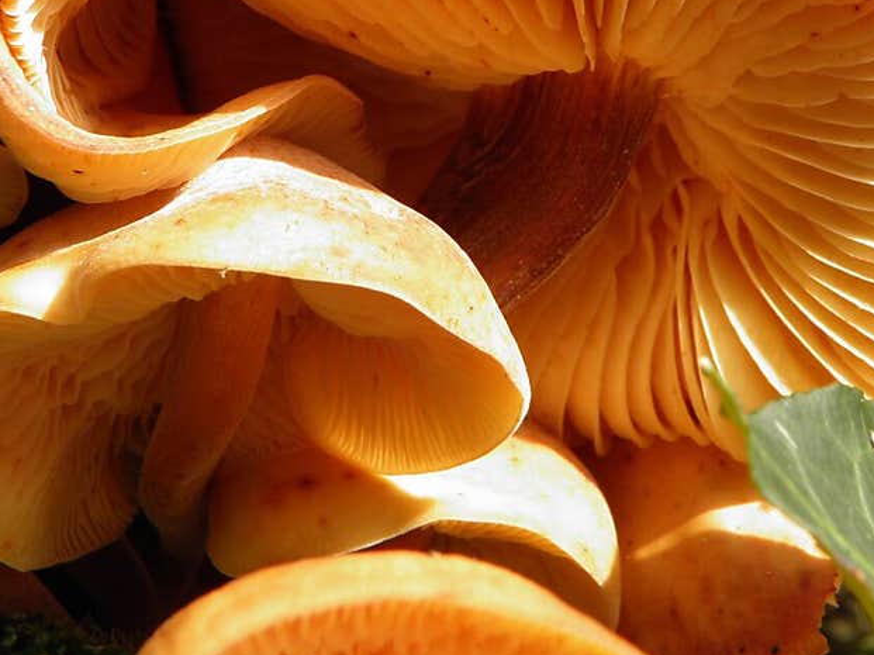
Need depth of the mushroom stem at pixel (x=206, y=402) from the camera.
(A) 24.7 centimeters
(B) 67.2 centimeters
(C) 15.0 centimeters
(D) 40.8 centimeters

C

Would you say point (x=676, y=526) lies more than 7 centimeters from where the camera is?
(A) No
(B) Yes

B

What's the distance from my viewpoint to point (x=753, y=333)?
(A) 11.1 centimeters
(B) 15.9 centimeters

B

